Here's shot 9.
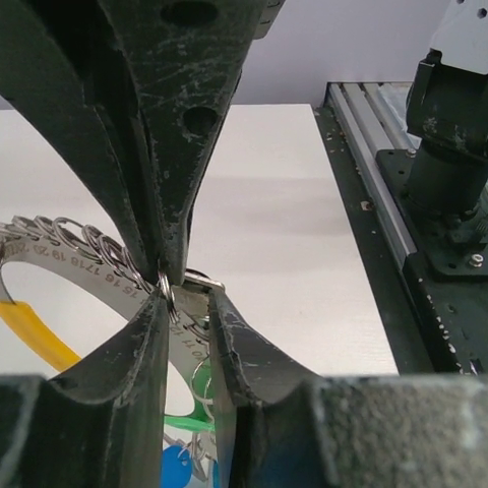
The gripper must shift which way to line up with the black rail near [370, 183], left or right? right
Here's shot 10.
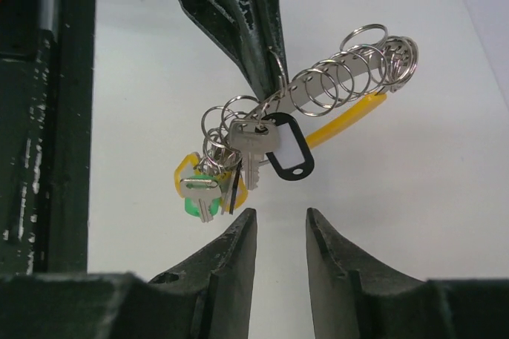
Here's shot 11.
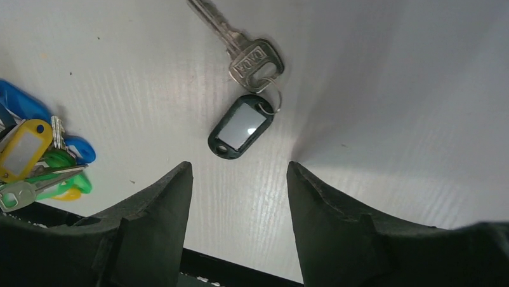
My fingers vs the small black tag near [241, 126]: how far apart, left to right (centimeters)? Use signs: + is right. +0.1
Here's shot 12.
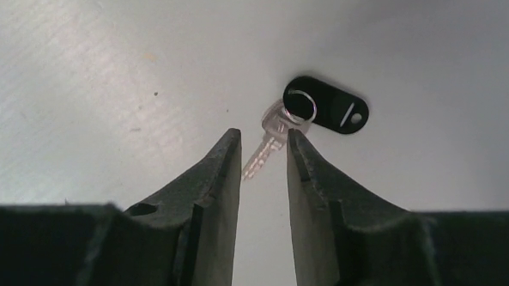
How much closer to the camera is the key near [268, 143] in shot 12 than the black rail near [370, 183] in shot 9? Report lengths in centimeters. 27.3
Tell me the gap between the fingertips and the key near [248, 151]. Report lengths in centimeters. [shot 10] 3.7
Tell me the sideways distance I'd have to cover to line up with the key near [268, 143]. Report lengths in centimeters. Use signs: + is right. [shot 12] +0.3
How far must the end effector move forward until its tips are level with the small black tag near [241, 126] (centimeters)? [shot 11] 1.4
